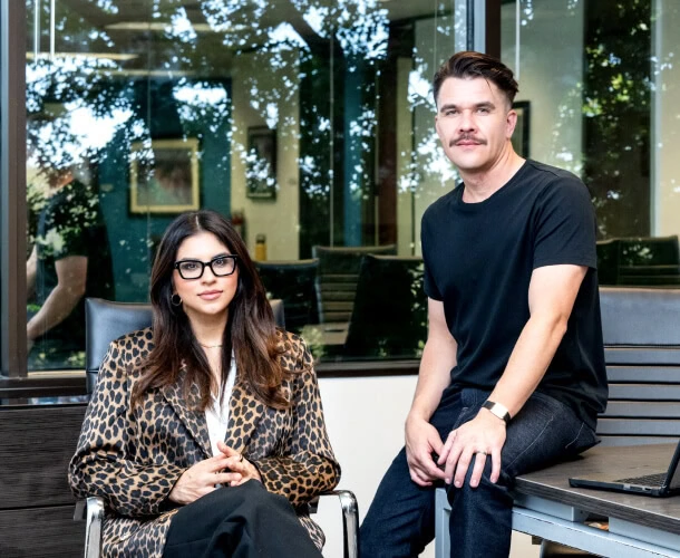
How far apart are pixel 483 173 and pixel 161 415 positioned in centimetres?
95

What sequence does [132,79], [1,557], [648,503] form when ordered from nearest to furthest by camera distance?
1. [648,503]
2. [1,557]
3. [132,79]

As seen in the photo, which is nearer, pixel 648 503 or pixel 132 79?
pixel 648 503

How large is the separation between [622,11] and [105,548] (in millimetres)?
3728

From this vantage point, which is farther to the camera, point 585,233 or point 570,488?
point 585,233

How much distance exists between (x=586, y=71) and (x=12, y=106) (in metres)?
2.64

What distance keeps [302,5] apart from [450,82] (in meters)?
2.12

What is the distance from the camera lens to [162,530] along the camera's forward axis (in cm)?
246

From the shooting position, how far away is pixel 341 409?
13.5 feet

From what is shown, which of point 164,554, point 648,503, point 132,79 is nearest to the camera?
point 648,503

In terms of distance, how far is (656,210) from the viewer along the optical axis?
5.28 m

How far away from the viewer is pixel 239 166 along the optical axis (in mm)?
4629

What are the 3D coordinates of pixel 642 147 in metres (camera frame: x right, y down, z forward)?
(1.38, -0.60, 5.27)

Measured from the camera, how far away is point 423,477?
2658 mm

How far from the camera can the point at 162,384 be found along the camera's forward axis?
8.89ft

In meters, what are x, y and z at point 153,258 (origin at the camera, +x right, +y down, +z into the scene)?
(-0.71, -0.08, 4.37)

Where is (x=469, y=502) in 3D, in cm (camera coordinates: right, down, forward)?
(26, 45, 235)

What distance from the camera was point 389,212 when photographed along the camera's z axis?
471cm

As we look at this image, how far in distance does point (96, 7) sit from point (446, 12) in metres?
1.36

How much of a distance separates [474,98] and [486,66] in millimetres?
83

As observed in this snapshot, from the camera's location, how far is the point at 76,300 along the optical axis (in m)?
4.21

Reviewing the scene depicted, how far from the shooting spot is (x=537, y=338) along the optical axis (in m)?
2.48

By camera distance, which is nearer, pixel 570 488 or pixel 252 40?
pixel 570 488
